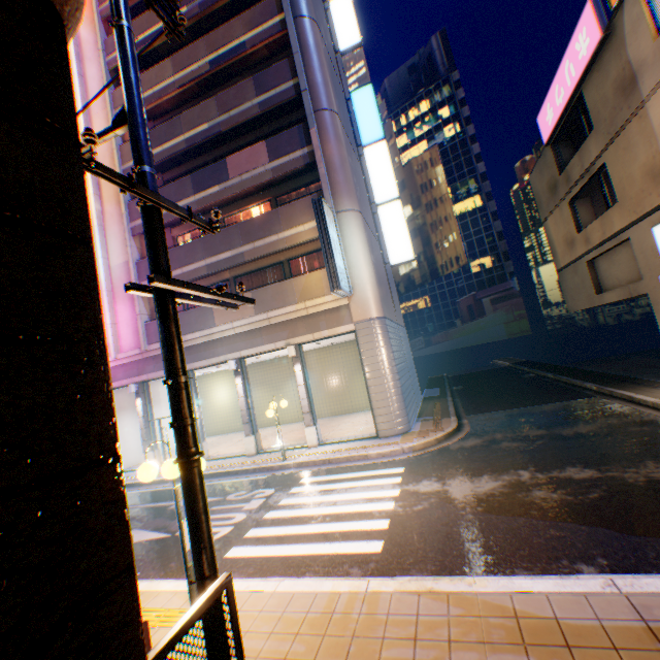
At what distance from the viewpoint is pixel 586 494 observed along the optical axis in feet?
19.6

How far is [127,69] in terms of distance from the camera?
369cm

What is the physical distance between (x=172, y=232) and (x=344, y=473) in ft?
49.0

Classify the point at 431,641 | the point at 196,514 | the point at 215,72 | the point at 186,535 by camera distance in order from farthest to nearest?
the point at 215,72, the point at 186,535, the point at 431,641, the point at 196,514

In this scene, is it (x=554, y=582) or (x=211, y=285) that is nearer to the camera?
(x=554, y=582)

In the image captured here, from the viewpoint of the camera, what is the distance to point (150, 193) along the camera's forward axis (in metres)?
3.35

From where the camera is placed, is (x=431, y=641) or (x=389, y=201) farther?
(x=389, y=201)

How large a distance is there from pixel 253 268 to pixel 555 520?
14120mm

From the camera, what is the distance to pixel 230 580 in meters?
2.80

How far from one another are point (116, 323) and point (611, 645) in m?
19.4

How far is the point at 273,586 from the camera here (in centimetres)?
486

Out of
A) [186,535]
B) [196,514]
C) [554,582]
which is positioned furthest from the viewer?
[186,535]

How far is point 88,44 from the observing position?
18406mm

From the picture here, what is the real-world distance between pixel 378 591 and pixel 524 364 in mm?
27748

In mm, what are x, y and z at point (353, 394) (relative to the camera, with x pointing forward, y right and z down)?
(20438, 1437, 3992)

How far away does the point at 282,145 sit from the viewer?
46.2ft

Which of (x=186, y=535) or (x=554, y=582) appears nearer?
(x=554, y=582)

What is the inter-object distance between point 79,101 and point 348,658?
83.6ft

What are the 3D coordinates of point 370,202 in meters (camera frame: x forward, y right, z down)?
(18.05, 2.23, -6.96)

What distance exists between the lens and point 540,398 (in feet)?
47.5

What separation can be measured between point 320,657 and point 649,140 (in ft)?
48.6

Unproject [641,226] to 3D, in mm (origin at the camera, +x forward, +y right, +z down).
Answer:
(11133, 10524, -3496)

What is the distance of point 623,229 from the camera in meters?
12.1
